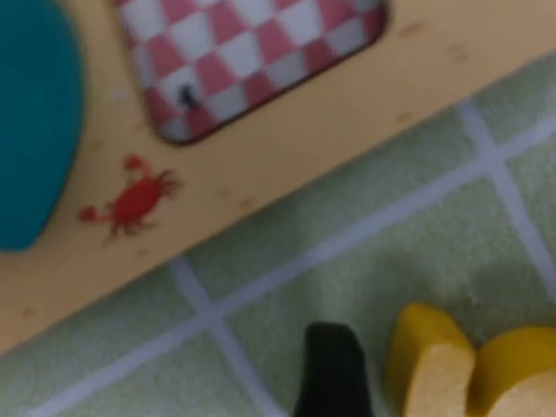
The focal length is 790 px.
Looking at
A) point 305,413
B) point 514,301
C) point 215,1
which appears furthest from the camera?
point 514,301

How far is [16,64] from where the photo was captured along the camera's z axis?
100 millimetres

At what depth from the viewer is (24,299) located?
0.117 metres

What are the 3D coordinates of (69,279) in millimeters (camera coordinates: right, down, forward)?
(-31, 11, 117)

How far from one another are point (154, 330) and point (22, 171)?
0.040m

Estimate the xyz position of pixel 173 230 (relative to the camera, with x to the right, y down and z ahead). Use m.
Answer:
(-0.015, 0.003, 0.117)

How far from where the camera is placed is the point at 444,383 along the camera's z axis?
0.123 meters

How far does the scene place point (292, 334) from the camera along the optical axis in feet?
0.441

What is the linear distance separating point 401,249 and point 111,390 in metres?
0.054

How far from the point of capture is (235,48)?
113mm

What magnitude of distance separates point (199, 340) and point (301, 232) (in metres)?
0.025

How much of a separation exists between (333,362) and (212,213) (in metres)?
0.030

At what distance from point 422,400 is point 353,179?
0.036 metres

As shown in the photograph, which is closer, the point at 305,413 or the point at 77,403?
the point at 305,413

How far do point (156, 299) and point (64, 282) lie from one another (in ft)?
0.061

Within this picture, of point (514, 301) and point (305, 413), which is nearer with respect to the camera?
point (305, 413)

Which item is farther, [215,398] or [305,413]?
[215,398]

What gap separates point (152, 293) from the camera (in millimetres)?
130

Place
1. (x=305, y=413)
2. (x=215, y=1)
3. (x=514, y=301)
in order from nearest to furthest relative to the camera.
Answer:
(x=305, y=413)
(x=215, y=1)
(x=514, y=301)

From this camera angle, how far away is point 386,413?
0.139 meters

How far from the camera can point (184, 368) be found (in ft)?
0.441

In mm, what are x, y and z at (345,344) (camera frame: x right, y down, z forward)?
(9, 18, 107)

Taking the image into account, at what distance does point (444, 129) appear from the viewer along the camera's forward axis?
0.129 m
